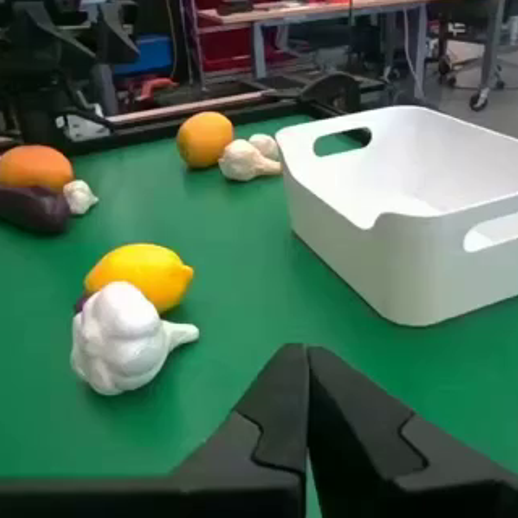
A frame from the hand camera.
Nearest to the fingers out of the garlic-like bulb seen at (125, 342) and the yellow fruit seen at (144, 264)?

garlic-like bulb

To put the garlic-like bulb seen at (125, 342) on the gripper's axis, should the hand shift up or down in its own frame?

down

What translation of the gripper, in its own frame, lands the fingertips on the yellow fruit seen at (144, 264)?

8.4 cm left; 5.5 cm down; 21.7 cm forward

